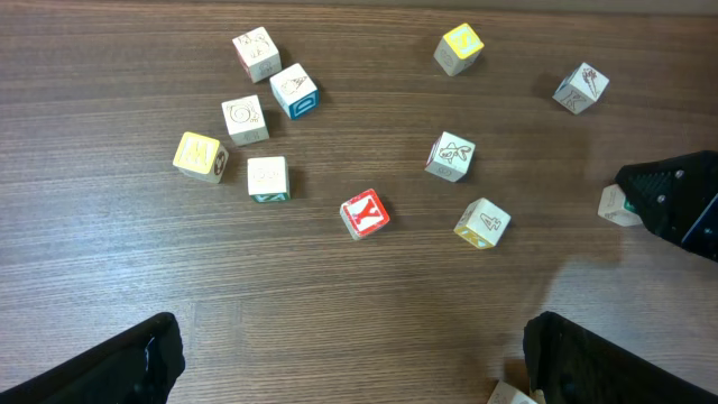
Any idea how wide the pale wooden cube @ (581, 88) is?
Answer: roughly 3.6cm
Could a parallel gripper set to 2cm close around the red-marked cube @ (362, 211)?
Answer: no
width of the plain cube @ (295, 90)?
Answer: roughly 3.4cm
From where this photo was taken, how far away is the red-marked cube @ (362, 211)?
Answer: roughly 29.1cm
